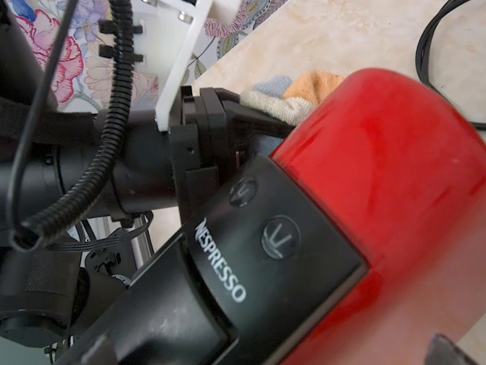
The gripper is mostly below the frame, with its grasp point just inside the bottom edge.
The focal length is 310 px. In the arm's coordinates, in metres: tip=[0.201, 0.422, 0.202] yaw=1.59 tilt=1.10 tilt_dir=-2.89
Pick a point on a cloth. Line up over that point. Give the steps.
Cloth: pixel (288, 100)
Going straight down, the gripper lands at: (272, 358)
Error right in the image ≈ -0.001 m
Error up in the image ≈ 0.124 m
Image right, in the arm's axes = (cos(yaw), sin(yaw)) = (cos(1.59), sin(1.59)) = (-0.019, 1.000)
Image up, in the arm's axes = (-sin(yaw), cos(yaw)) = (-1.000, -0.019)
Move = error right * image right + error up * image up = -0.001 * (-0.019, 1.000) + 0.124 * (-1.000, -0.019) = (-0.124, -0.003) m
Target = tip + move = (0.201, 0.422) + (-0.124, -0.003) = (0.077, 0.419) m
Length of the move = sqrt((-0.124)^2 + (-0.003)^2) = 0.124 m
Lined up before moving (within 0.02 m)? 0.124 >= 0.02, so no
